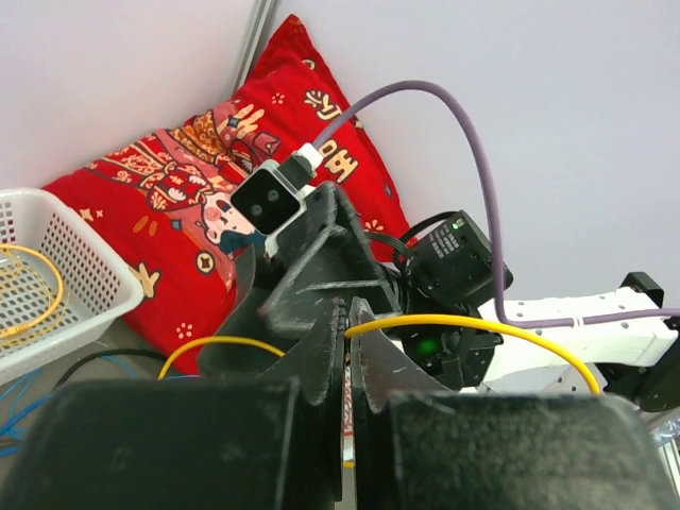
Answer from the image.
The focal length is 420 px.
i need the depth for the spot at x=651, y=282
Report lengths in centimeters. Answer: 41.3
Camera-to-spot at x=487, y=242 range, in centimeters? Answer: 28.8
Which is the far one, the spot at x=214, y=43 or the spot at x=46, y=135? Answer: spot at x=214, y=43
What distance separates the spot at x=657, y=70 from the camera, in centimeters? Answer: 58.6
distance camera the spot at x=632, y=129
Report lengths in centimeters. Answer: 62.1
distance the spot at x=657, y=70 and the spot at x=487, y=242
Report lengths in centimeters. Answer: 52.3
Estimate the distance between the camera and the spot at x=519, y=33. Report lengths in centimeters. Answer: 64.5
How far are the spot at x=651, y=282 and the spot at x=46, y=135 from each other, in centimeters? Answer: 79.5
